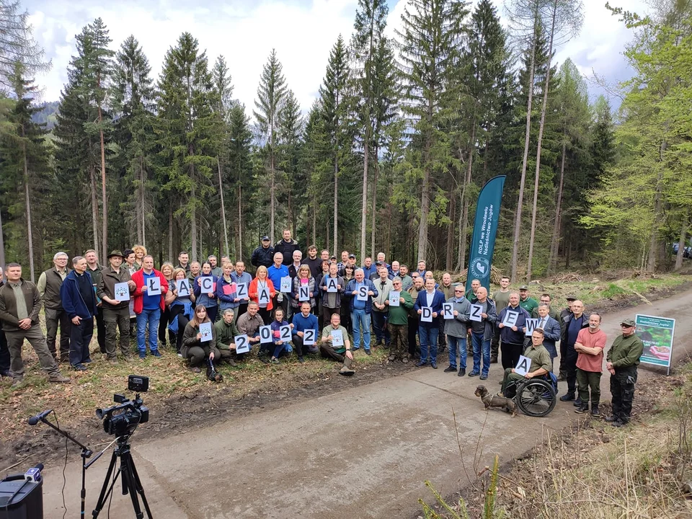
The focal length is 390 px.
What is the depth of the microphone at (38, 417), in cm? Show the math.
Opposite edges: (27, 421), (53, 411)
Physical size across the line of sight ≈ 22.2 cm
Size in the image = √((53 - 27)² + (421 - 411)²) = 28 px
Depth = focal length × physical size / size in the image = 390 × 22.2 / 28 = 309.2 cm
